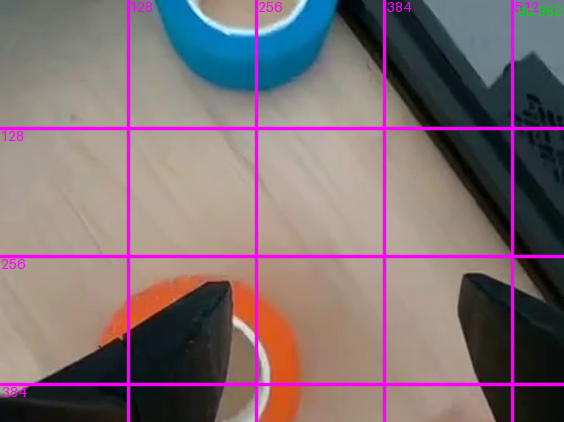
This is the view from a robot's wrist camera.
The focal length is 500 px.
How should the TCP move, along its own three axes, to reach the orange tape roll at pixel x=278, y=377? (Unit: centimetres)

1.6cm left, 4.2cm down, 2.3cm forward.

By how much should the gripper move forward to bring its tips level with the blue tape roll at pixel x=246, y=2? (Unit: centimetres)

10.9cm.

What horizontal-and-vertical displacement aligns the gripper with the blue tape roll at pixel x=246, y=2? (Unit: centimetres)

3.0cm left, 6.3cm up.

